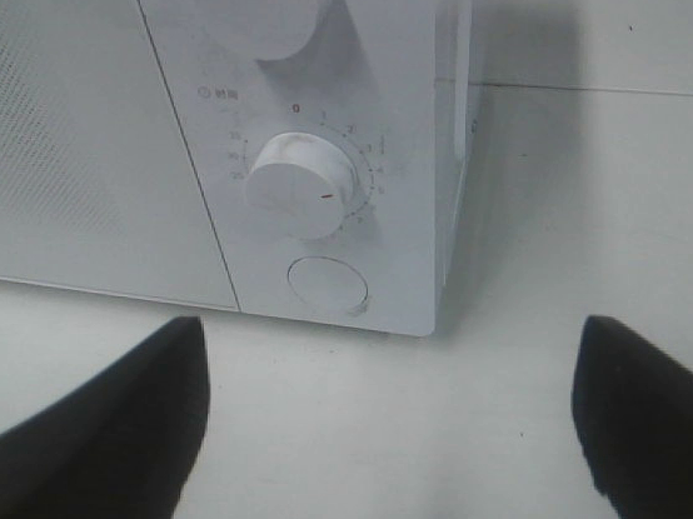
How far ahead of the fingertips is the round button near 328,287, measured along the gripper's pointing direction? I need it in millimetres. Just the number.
141
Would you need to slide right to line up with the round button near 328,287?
no
